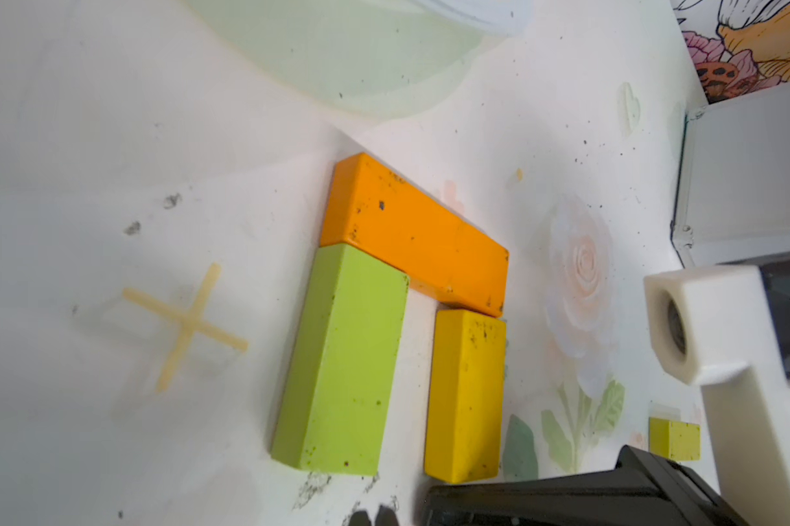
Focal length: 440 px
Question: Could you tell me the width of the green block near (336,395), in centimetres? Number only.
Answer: 3.2

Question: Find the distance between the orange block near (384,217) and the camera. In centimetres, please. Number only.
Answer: 13.9

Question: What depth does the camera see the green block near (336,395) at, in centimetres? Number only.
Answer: 12.4

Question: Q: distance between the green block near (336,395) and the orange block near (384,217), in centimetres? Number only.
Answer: 5.4

